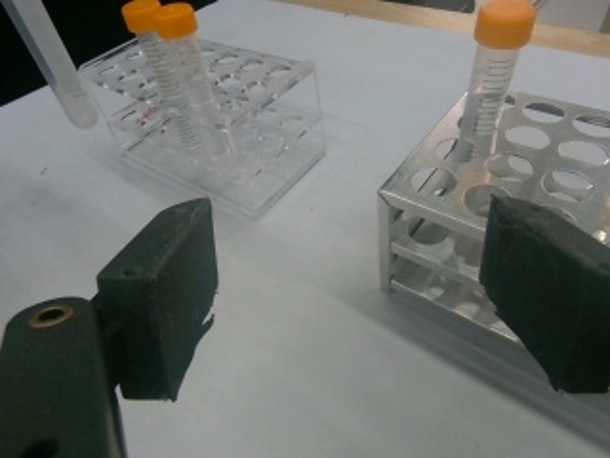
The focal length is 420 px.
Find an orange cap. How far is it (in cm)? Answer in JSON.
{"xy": [498, 23], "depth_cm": 15.3}
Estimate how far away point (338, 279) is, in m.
0.236
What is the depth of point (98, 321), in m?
0.067
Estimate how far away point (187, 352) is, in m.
0.080
